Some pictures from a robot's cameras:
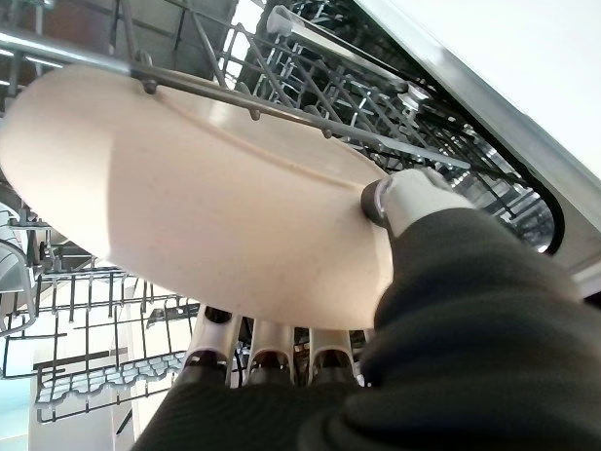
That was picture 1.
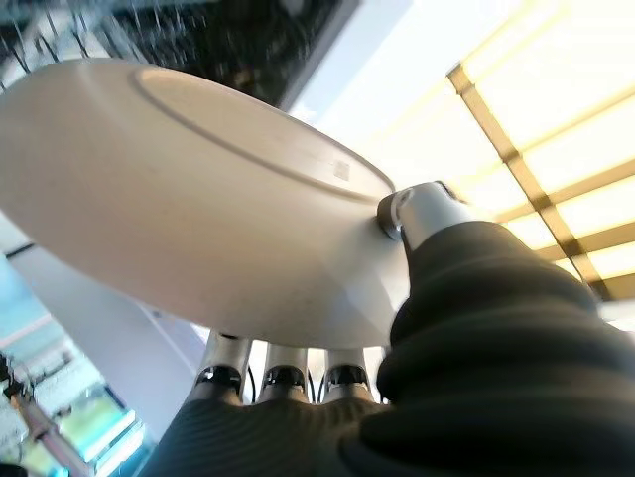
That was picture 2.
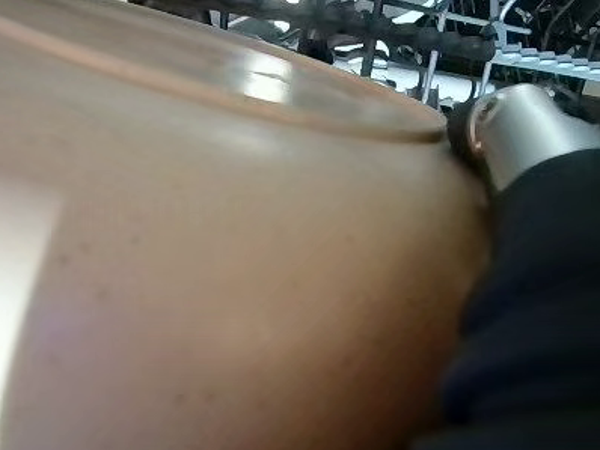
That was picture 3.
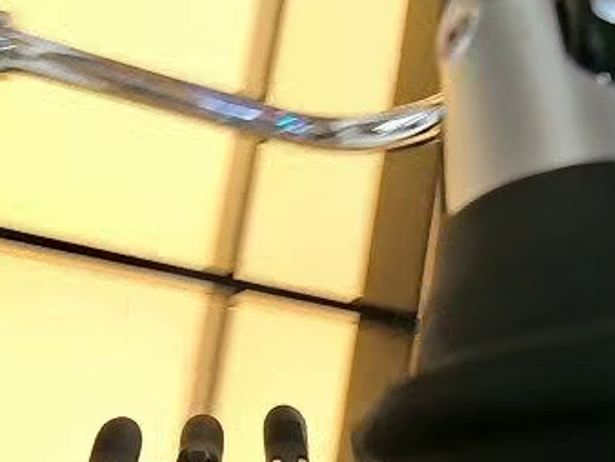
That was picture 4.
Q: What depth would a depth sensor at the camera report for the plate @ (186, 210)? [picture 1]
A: 82 millimeters
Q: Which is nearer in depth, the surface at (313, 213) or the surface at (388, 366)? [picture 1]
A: The surface at (388, 366)
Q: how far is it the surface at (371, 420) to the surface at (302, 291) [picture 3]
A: 22 millimeters
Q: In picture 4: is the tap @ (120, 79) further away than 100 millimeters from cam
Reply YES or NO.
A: YES
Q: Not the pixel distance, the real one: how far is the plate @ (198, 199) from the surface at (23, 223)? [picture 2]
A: 46 millimeters
